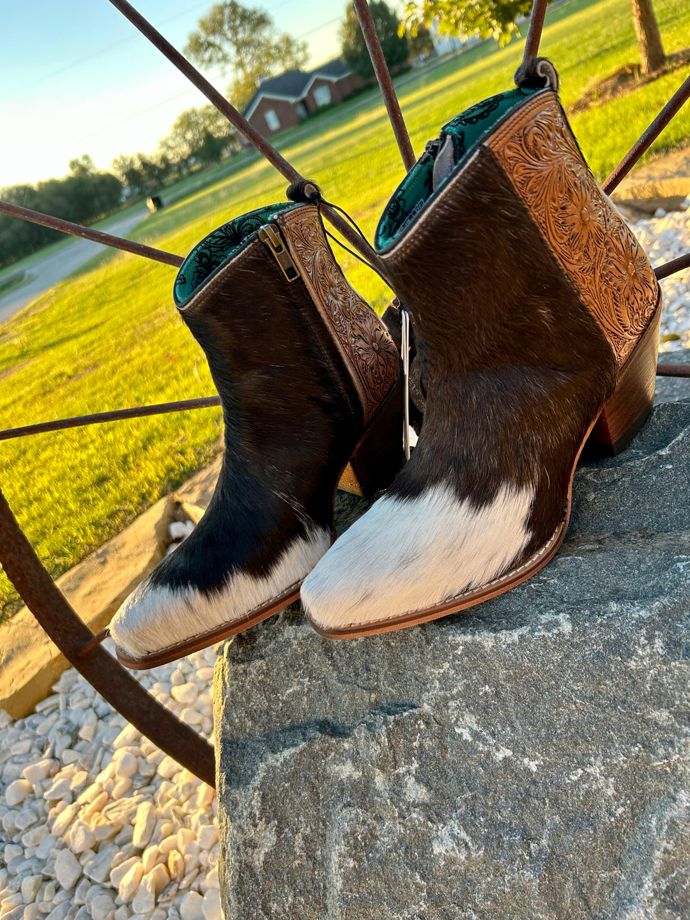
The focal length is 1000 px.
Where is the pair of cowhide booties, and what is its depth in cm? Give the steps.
Location: (478, 390)
Opposite edges: (142, 666), (589, 174)
Span in the image = √((589 - 142)² + (666 - 174)²) = 665 px
Actual span ≈ 31.7 cm
Distance = focal length · actual span / span in the image = 1000 · 31.7 / 665 = 47.7 cm
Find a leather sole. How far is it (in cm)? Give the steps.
Location: (597, 441)
Opposite edges: (357, 637), (660, 301)
Span in the image = √((660 - 357)² + (637 - 301)²) = 452 px
Actual span ≈ 23.4 cm
Distance = focal length · actual span / span in the image = 1000 · 23.4 / 452 = 51.8 cm
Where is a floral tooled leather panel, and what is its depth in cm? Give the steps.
Location: (579, 221)
Opposite edges: (518, 110), (639, 335)
Span in the image = √((639 - 518)² + (335 - 110)²) = 255 px
Actual span ≈ 11.5 cm
Distance = focal length · actual span / span in the image = 1000 · 11.5 / 255 = 45.1 cm
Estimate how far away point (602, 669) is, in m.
0.438
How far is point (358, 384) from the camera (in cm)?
55.9
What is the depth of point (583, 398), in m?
0.474
